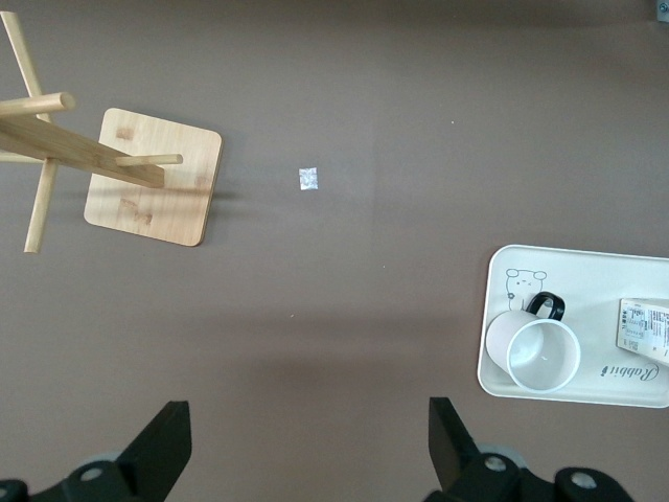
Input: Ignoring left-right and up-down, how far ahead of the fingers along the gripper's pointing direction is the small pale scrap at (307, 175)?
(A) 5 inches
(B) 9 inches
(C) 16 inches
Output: (C) 16 inches
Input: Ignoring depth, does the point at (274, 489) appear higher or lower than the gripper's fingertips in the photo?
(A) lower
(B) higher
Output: (A) lower
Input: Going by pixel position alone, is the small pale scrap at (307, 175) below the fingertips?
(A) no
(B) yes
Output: (A) no
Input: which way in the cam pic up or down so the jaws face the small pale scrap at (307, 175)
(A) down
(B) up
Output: (B) up
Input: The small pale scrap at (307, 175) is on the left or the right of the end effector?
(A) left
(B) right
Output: (A) left
